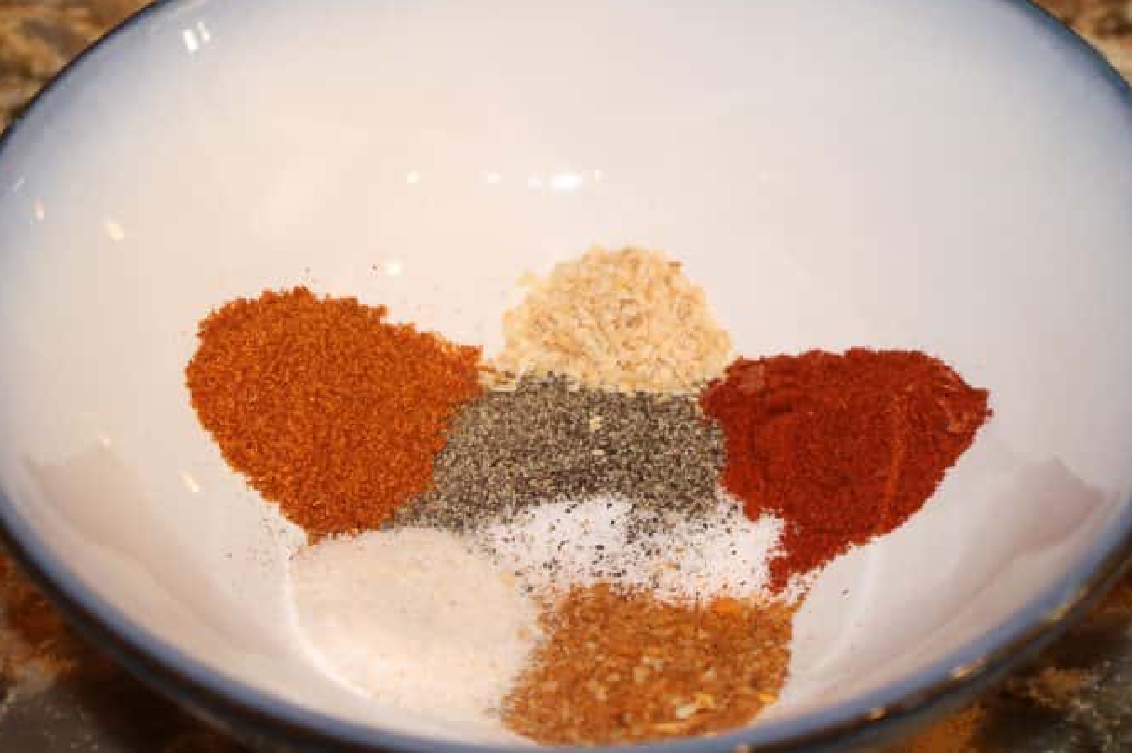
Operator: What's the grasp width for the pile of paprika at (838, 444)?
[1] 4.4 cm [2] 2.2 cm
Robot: [1] 4.4 cm
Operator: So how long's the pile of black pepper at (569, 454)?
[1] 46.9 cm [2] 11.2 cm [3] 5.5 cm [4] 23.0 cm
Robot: [3] 5.5 cm
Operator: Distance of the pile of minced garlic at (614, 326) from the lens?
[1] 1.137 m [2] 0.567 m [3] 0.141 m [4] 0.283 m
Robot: [2] 0.567 m
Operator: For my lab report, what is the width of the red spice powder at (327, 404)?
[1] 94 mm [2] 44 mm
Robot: [2] 44 mm
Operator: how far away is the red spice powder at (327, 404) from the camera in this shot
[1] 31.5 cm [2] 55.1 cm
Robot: [2] 55.1 cm
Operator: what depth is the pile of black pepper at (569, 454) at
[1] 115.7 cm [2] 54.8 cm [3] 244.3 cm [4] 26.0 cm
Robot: [2] 54.8 cm
